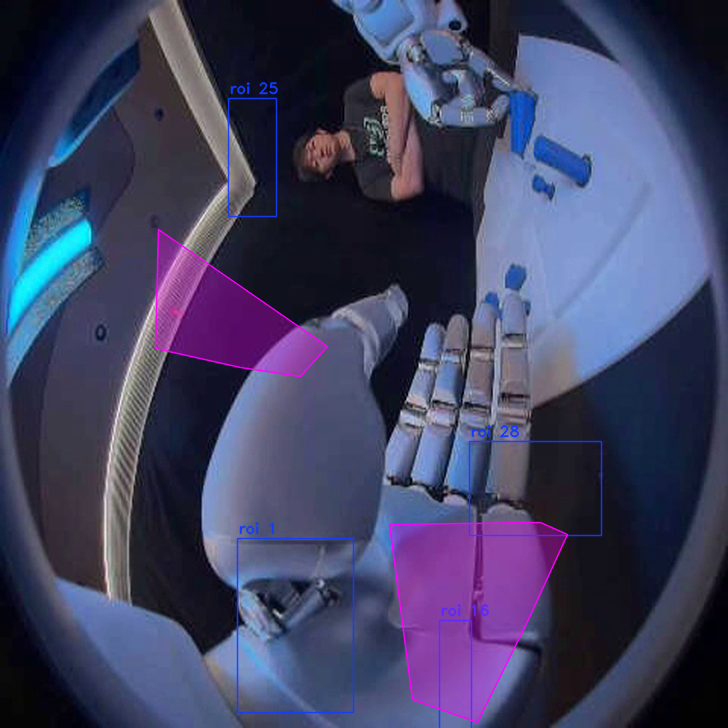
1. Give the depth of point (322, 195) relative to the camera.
115.4 centimetres
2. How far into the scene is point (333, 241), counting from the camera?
104.2 centimetres
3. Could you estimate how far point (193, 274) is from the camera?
118.4 centimetres
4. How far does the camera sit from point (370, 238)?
100.0 centimetres
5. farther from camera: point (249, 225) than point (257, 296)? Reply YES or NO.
YES
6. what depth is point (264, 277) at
108.6 centimetres
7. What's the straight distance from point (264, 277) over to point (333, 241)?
43.8 centimetres
